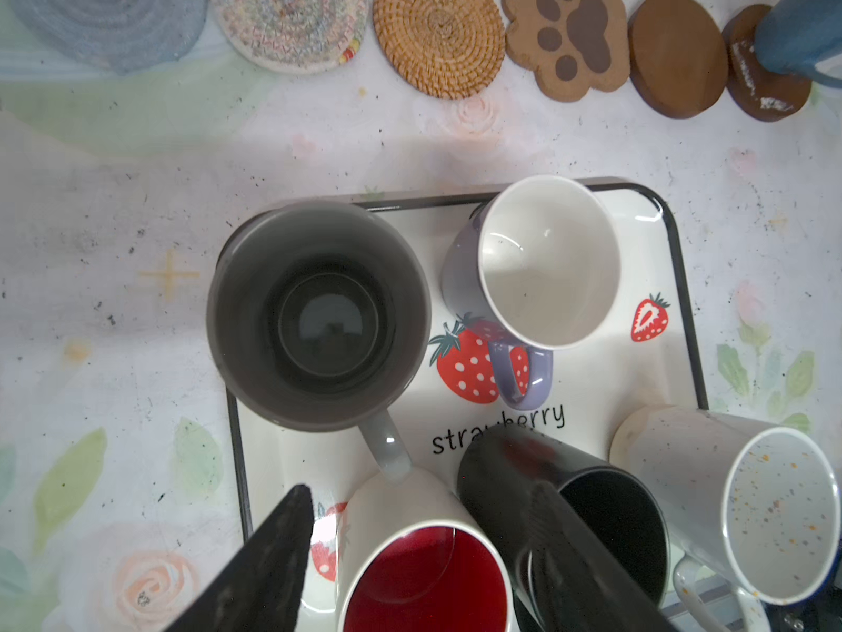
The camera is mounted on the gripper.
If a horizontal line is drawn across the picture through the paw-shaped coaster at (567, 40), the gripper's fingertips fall below it.
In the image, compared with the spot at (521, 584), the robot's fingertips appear higher.
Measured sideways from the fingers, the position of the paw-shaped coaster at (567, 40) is 128 mm right.
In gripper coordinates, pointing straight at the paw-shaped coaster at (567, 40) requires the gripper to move up.
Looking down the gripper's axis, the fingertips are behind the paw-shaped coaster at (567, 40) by 302 mm.
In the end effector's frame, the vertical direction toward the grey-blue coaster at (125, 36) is up.
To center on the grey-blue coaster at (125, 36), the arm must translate left.
